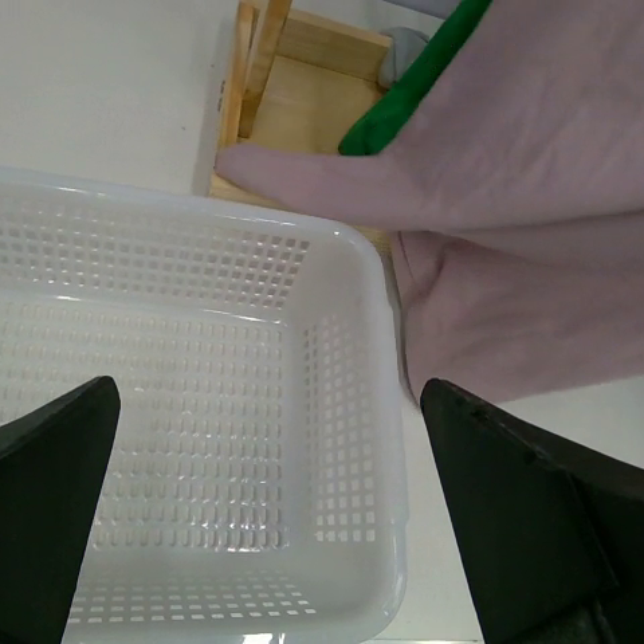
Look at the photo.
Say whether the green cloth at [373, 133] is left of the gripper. no
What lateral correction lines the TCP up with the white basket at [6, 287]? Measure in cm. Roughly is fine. left 21 cm
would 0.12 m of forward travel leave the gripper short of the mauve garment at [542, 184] yes
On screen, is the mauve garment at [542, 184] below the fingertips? no
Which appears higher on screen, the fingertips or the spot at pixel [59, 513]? the fingertips
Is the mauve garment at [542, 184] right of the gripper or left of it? right
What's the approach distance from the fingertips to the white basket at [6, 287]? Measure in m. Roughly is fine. 0.19 m
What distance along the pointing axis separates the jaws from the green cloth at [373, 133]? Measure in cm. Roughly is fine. 39 cm
